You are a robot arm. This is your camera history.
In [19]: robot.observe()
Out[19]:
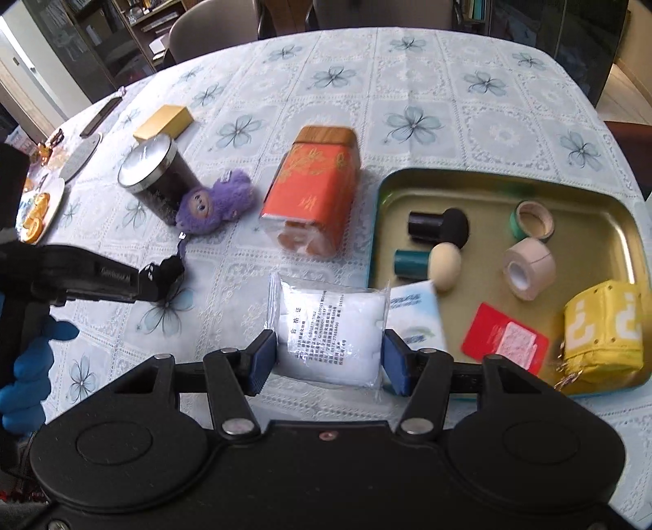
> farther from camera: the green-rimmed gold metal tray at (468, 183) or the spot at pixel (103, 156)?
The spot at pixel (103, 156).
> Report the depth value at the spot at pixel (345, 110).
Roughly 383 millimetres.
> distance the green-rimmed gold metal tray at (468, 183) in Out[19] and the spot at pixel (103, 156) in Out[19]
Roughly 692 millimetres.
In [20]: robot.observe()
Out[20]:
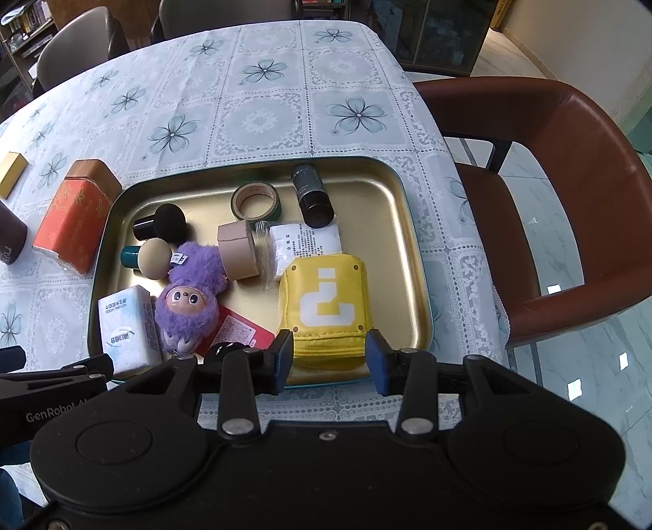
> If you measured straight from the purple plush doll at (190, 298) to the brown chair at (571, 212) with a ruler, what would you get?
Roughly 728 millimetres.
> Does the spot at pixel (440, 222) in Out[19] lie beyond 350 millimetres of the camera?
No.
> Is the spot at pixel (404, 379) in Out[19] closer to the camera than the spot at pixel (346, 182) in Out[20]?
Yes.
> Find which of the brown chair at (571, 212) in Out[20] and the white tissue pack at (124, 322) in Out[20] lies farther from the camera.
The brown chair.
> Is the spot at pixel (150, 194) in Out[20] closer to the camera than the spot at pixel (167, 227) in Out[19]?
Yes.
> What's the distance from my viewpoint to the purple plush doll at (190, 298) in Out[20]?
Roughly 224 millimetres.
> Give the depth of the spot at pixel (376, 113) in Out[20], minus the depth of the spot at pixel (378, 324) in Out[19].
232 millimetres.
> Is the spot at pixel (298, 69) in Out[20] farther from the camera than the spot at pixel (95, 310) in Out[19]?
Yes.
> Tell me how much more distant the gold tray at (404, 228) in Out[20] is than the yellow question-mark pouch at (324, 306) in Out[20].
Roughly 89 millimetres.
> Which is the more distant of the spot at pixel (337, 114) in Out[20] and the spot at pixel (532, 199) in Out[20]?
The spot at pixel (532, 199) in Out[20].
